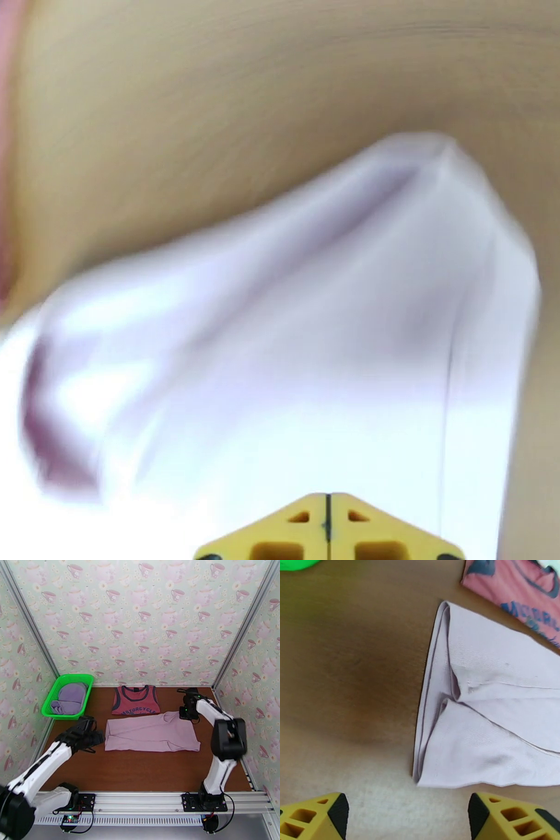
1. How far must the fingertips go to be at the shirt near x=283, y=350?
0.052 m
